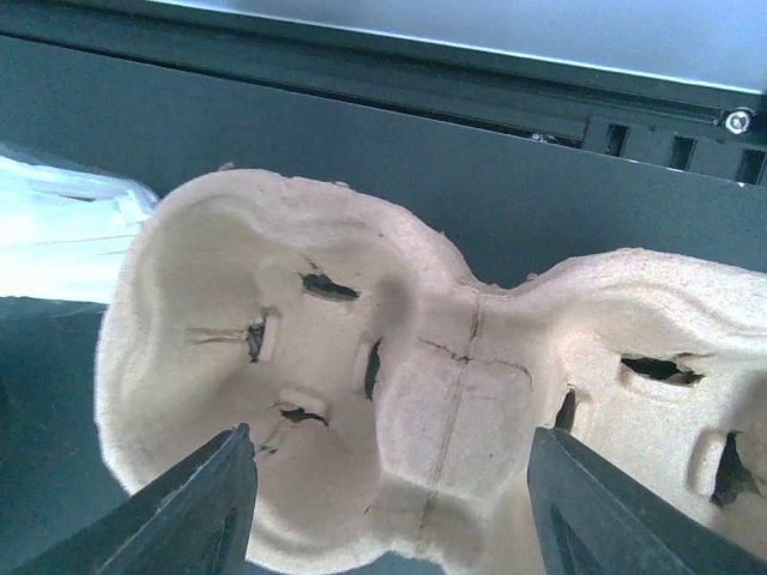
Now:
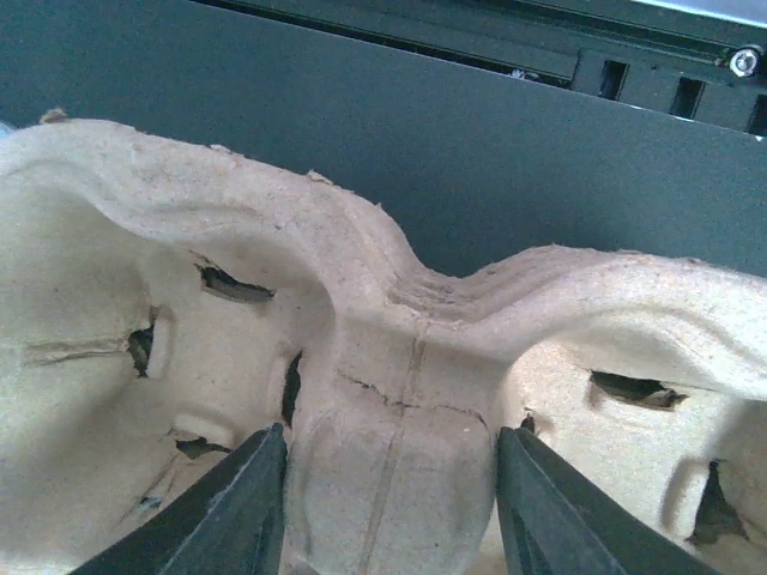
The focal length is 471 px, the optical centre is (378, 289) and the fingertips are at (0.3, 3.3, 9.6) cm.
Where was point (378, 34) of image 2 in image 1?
[422, 109]
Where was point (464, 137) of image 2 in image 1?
[494, 187]
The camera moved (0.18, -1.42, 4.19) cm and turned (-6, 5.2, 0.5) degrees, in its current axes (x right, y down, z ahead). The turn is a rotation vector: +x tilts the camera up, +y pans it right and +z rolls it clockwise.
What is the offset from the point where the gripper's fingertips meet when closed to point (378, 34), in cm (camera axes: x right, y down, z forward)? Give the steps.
Match in image 1: (422, 109)
Lens distortion: small
Corrected for the turn = (422, 109) rotated by (6, -5.2, -0.5) degrees = (378, 51)
Parallax in y = 51 - 34 = 17 px
Pixels from centre = 51 - 289 = -238 px
Depth = (focal length · move down - pixels from centre · move ahead) / parallax = (471 · (-1.42) - (-238) · 4.19) / 17 = (-668.82 - (-997.22)) / 17 = 328.4 / 17 = 19.3 cm
Right of the camera ≈ 0.0 cm
Down from the camera ≈ -10.6 cm
From the fingertips = (right, down, depth) - fingertips = (0.0, -10.6, 19.3) - (0.3, 3.3, 9.6) = (-0.3, -13.9, 9.7) cm
Between the fingers? no
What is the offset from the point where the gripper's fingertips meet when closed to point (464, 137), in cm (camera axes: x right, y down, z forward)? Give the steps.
Match in image 1: (494, 187)
Lens distortion: small
Corrected for the turn = (494, 187) rotated by (6, -5.2, -0.5) degrees = (451, 135)
Parallax in x = 451 - 464 = -13 px
Pixels from centre = 451 - 378 = 73 px
Depth = (focal length · move right - pixels from centre · move ahead) / parallax = (471 · 0.18 - 73 · 4.19) / (-13) = (84.78 - 305.87) / (-13) = -221.09 / (-13) = 17.0 cm
Right of the camera = (x - centre x) · depth / focal length = (464 - 378) · 17.0 / 471 = 3.1 cm
Down from the camera = (y - centre y) · depth / focal length = (137 - 289) · 17.0 / 471 = -5.5 cm
From the fingertips = (right, down, depth) - fingertips = (3.1, -5.5, 17.0) - (0.3, 3.3, 9.6) = (2.8, -8.8, 7.4) cm
Between the fingers? no
